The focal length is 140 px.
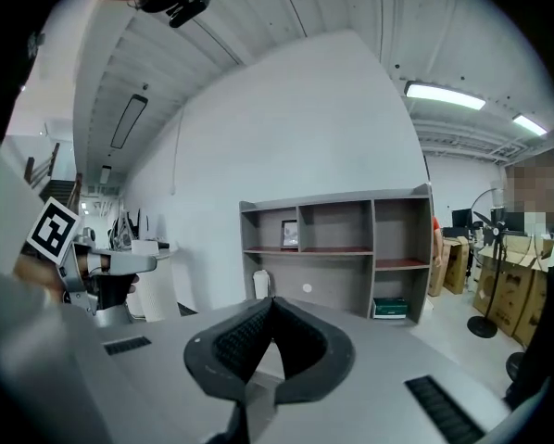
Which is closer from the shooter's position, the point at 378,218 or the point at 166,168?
the point at 378,218

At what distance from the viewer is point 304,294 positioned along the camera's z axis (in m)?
0.721

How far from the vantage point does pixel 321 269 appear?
689mm

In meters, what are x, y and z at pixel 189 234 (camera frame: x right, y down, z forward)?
(-0.781, 0.103, 1.118)

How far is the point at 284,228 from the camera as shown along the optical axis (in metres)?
0.742

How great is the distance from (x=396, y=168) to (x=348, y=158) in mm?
245

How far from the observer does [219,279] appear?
0.970 metres

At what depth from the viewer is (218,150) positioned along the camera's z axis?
988 millimetres

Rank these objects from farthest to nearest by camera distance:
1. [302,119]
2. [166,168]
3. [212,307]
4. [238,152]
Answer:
[166,168] > [212,307] > [238,152] > [302,119]

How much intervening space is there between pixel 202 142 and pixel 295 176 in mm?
965

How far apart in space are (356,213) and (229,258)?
828mm

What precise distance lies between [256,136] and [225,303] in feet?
4.058

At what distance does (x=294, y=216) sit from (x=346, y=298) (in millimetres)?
517

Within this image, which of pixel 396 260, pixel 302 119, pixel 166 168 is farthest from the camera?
pixel 166 168

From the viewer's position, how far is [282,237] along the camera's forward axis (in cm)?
73.3

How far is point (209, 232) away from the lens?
3.294ft

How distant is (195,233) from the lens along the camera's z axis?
1.083 meters

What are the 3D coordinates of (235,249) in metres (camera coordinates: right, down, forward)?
(-0.276, 0.186, 0.901)

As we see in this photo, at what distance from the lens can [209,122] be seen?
105.2 cm

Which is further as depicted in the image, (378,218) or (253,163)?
(253,163)

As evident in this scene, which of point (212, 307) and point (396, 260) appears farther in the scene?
point (212, 307)

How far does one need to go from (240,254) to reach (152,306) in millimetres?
755

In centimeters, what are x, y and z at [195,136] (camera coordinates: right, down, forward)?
(-77.6, -83.6, 112.6)
